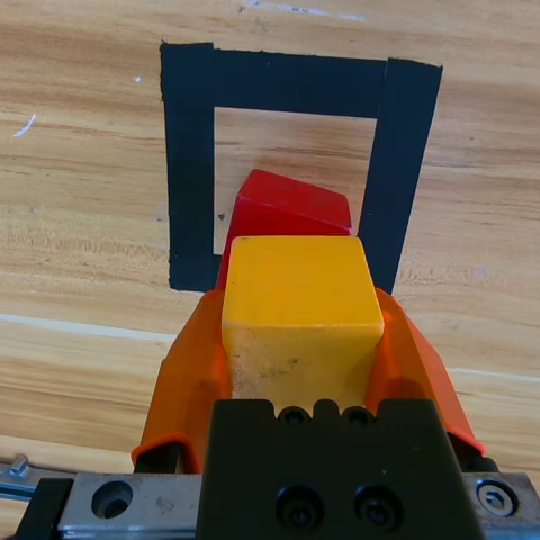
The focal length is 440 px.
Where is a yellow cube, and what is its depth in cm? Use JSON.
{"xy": [302, 329], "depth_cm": 11.4}
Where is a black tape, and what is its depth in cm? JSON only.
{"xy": [204, 78], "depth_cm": 16.5}
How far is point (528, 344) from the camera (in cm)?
20.4
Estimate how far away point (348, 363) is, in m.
0.121
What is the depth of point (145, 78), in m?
0.167
